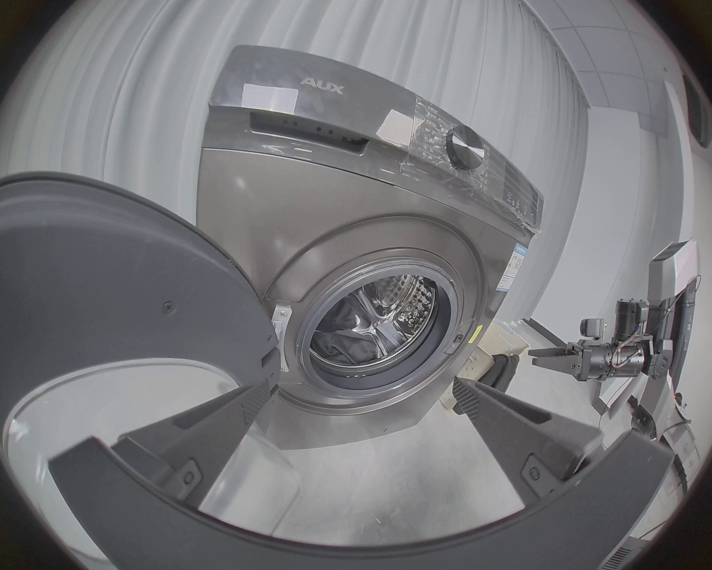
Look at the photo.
- the surface at (484, 309) range from camera: 15.6in
- closest to lens, the surface at (288, 304) or the surface at (212, 333): the surface at (212, 333)
- distance camera to the surface at (348, 342): 22.3in
- range to the surface at (267, 214): 7.6in
- depth at the surface at (217, 315): 4.8in
- real distance the surface at (484, 309) to the surface at (217, 315): 18.9in
- the surface at (471, 231) distance from viewpoint: 11.0in
